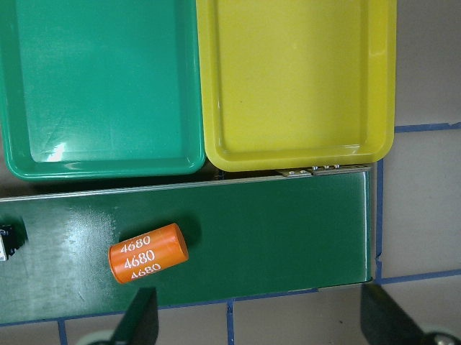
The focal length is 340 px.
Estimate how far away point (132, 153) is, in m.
0.455
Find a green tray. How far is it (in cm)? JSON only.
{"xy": [99, 78], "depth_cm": 43.6}
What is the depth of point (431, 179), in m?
0.513
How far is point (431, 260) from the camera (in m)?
0.533
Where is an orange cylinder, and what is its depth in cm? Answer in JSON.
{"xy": [159, 249], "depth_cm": 38.2}
